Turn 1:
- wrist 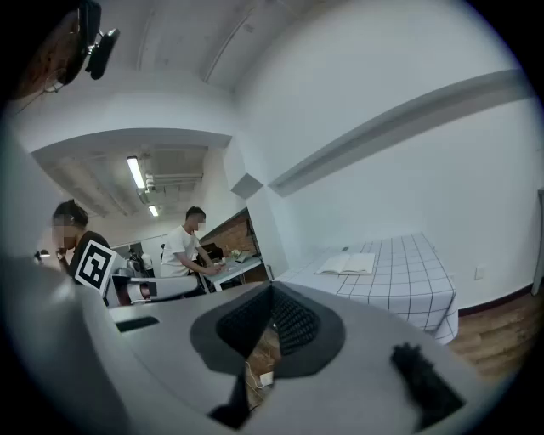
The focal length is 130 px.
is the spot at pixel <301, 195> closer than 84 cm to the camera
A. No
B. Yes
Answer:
A
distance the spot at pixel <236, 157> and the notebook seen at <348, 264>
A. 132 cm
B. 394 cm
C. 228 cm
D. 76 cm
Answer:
A
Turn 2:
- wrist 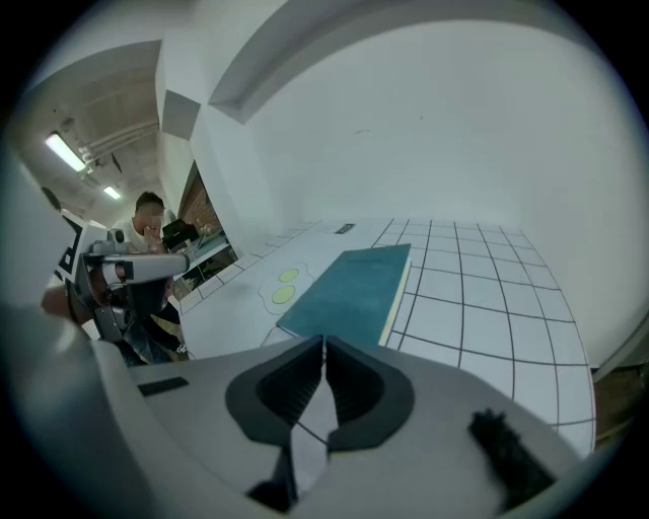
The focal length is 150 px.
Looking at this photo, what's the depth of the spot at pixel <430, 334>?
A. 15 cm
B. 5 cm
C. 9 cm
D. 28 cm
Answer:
A
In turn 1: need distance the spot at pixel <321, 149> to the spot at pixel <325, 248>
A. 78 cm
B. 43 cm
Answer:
A
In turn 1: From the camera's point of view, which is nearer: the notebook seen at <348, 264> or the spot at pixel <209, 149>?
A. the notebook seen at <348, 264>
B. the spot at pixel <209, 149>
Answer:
A
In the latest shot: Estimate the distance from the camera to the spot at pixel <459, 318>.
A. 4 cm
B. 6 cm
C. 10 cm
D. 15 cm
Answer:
D
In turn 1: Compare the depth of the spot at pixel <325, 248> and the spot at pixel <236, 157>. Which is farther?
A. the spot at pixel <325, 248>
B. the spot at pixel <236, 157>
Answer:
B
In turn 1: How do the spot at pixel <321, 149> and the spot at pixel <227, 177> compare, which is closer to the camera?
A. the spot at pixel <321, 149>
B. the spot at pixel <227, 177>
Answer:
A
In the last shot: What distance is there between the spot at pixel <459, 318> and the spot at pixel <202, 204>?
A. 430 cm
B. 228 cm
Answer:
B
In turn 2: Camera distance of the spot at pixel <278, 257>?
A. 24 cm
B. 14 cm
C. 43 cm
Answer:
C
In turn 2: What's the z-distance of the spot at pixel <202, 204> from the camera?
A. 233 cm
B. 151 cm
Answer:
B
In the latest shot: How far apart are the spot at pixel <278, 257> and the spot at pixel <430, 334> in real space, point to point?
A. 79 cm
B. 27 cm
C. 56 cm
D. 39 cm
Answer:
D
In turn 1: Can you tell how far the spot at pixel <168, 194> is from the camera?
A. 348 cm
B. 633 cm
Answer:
A
